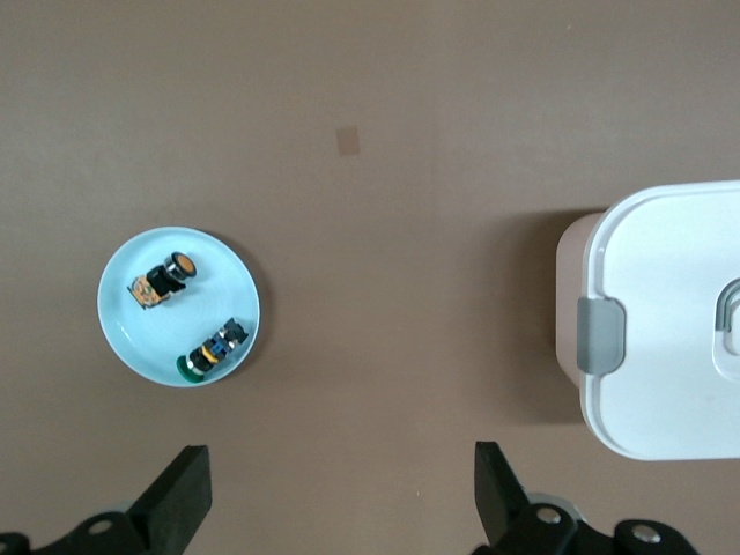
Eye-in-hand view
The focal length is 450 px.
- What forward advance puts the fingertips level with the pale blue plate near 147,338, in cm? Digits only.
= 36.1
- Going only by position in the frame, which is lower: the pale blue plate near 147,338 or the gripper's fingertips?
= the gripper's fingertips
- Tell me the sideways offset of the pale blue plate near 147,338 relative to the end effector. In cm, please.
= left: 25.8
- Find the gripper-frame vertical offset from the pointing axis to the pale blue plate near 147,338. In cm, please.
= down: 3.6
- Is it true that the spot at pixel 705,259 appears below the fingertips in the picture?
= no
